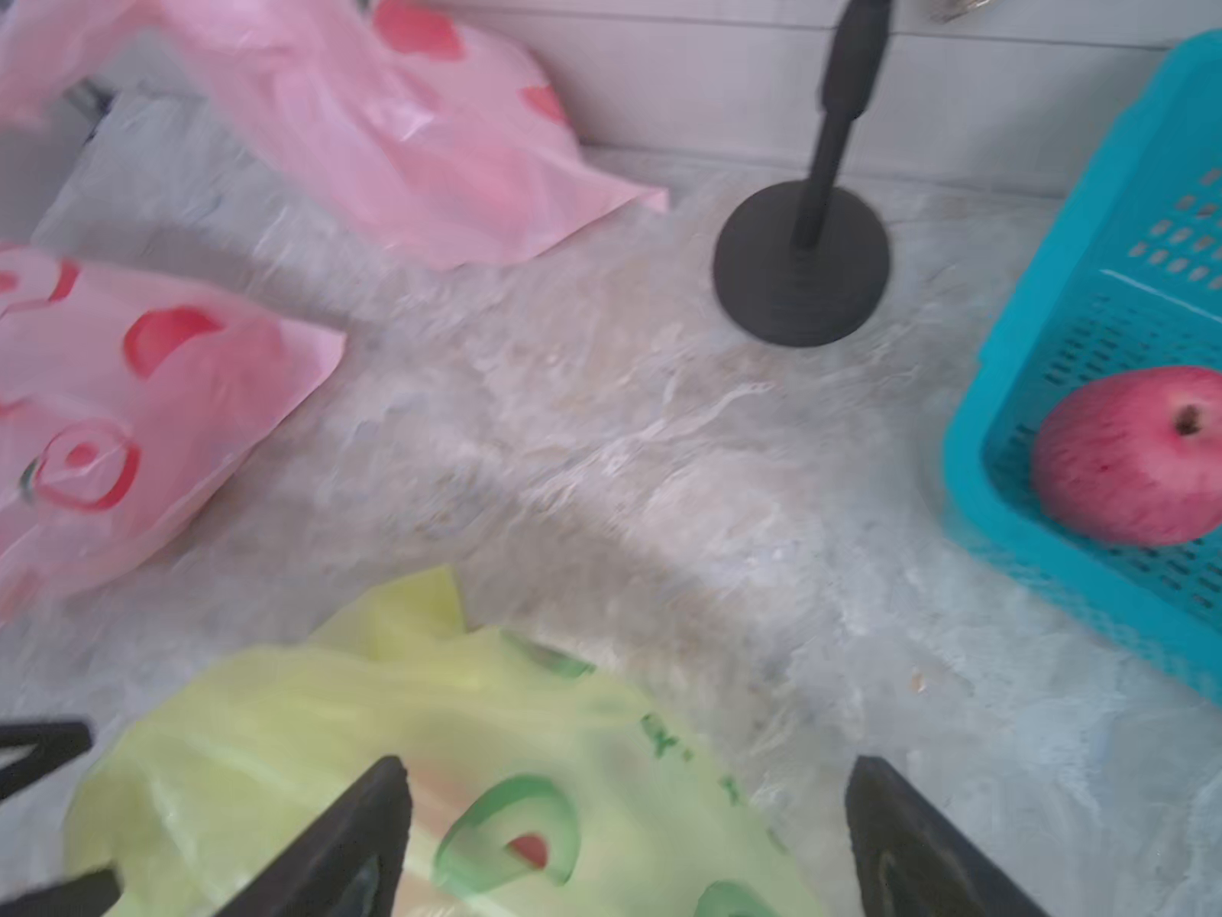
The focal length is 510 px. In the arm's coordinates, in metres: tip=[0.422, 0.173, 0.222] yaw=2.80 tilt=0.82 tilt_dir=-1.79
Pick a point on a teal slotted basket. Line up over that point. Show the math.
Teal slotted basket: at (1211, 250)
Spot straight below the gripper: (681, 710)
Offset right in the image ≈ 0.302 m
Offset up in the image ≈ 0.226 m
Image right, in the arm's axes = (cos(yaw), sin(yaw)) = (cos(2.80), sin(2.80)) = (-0.942, 0.335)
Image up, in the arm's axes = (-sin(yaw), cos(yaw)) = (-0.335, -0.942)
Move = offset right * image right + offset up * image up = 0.302 * (-0.942, 0.335) + 0.226 * (-0.335, -0.942) = (-0.360, -0.112) m
Target = tip + move = (0.422, 0.173) + (-0.360, -0.112) = (0.062, 0.061) m
Length of the move = sqrt((-0.360)^2 + (-0.112)^2) = 0.377 m
Lined up before the move (within 0.02 m)? 0.377 >= 0.02, so no
